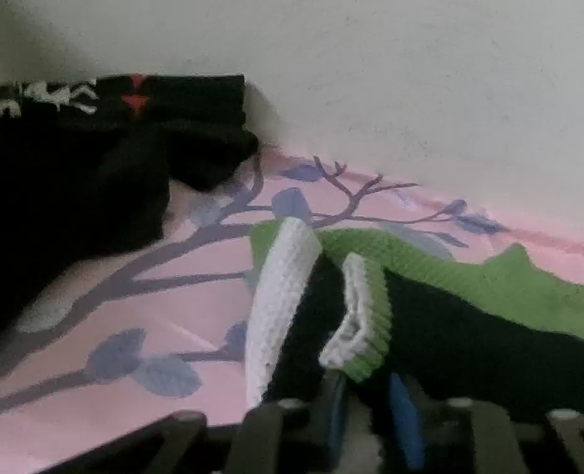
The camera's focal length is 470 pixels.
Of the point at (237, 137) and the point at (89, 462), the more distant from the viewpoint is the point at (237, 137).
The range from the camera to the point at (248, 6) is 26.4 cm.
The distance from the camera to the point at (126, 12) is 26.4 cm.
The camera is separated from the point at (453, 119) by 30.0 cm.
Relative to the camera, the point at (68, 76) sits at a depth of 28.7 cm.
